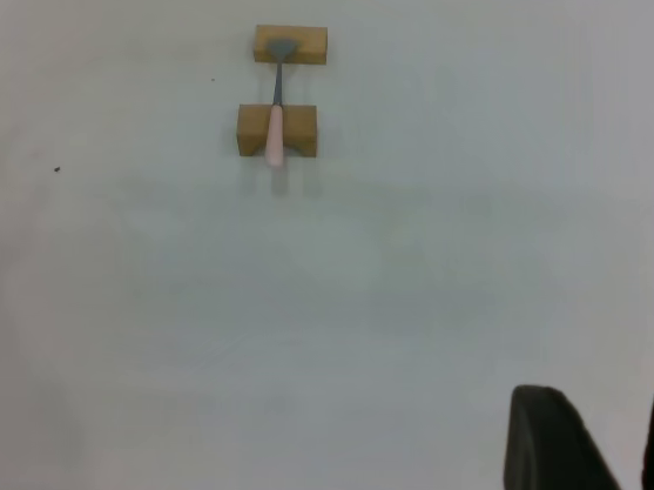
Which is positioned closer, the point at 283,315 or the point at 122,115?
the point at 283,315

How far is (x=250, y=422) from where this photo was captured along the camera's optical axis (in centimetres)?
46.6

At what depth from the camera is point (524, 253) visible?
53.2 cm

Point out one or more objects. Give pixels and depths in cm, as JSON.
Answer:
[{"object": "spoon", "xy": [275, 135], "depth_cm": 52.8}]

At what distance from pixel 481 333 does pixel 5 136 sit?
40.1 cm

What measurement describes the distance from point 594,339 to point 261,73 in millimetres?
341

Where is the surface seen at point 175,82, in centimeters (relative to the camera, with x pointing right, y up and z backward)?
(-12.9, 13.8, -60.6)

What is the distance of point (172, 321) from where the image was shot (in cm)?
49.9

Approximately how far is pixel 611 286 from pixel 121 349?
0.349 metres

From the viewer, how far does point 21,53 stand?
0.619m

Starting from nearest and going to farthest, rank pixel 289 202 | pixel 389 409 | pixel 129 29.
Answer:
pixel 389 409 → pixel 289 202 → pixel 129 29

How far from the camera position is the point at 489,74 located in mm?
617

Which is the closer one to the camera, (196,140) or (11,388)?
(11,388)

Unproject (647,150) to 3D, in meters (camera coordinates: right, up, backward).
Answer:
(0.257, 0.076, -0.580)

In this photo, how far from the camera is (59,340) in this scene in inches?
19.35

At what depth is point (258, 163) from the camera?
56.7 centimetres

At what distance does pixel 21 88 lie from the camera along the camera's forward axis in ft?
1.966

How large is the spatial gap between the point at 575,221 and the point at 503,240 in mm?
59
